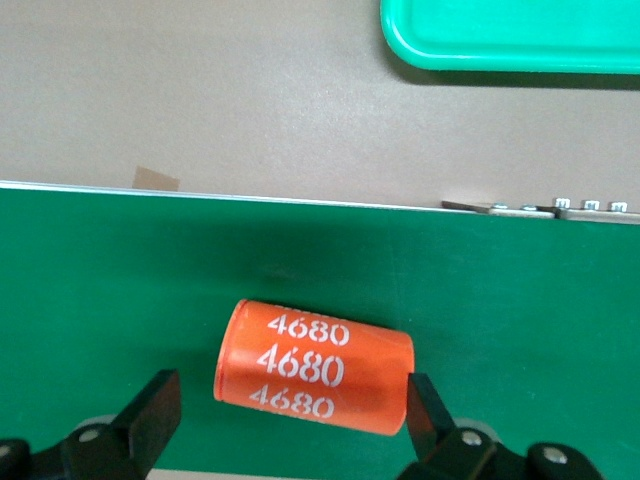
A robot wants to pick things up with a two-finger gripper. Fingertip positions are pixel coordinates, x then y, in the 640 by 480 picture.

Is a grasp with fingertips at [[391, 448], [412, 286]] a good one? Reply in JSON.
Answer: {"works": true}

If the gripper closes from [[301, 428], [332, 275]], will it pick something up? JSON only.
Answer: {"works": true}

